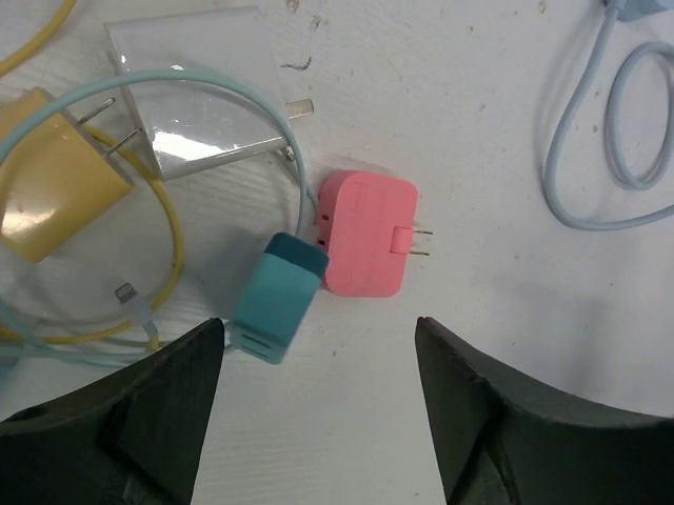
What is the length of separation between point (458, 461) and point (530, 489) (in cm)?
3.8

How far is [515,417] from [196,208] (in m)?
0.157

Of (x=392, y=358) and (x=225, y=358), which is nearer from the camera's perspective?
(x=225, y=358)

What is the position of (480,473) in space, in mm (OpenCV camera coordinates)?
(29, 45, 85)

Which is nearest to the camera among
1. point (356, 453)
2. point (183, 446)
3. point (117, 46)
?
point (183, 446)

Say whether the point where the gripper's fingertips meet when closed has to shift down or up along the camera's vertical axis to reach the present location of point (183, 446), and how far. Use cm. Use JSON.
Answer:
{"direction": "down", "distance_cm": 2.6}

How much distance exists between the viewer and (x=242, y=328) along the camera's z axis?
16.0 cm

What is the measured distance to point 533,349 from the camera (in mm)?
334

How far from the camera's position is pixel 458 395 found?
99 millimetres

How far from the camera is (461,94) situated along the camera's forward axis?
9.74 inches

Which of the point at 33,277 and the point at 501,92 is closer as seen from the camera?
the point at 33,277

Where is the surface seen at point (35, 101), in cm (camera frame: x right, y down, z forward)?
(-9.7, -4.9, 12.8)

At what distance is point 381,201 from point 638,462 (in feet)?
0.572

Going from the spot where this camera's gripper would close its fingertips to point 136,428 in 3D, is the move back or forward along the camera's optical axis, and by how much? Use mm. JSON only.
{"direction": "back", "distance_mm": 65}

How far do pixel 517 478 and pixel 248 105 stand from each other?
148 mm

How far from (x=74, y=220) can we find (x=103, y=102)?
5.3cm

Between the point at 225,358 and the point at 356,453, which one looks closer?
the point at 225,358

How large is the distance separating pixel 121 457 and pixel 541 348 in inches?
13.27

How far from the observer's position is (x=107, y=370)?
178mm

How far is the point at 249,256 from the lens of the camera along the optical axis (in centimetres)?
20.0

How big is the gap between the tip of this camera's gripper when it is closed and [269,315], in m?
0.024

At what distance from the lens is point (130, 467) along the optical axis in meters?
0.080

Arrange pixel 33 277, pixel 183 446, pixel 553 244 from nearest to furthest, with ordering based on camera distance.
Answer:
pixel 183 446
pixel 33 277
pixel 553 244

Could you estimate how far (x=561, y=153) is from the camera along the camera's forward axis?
1.005ft

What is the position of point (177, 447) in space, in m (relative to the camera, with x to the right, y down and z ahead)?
(-0.042, 0.049, 0.103)

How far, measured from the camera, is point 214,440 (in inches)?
8.21

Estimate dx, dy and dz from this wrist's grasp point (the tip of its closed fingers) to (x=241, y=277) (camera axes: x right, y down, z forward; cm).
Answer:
(-4.2, -1.4, 5.2)
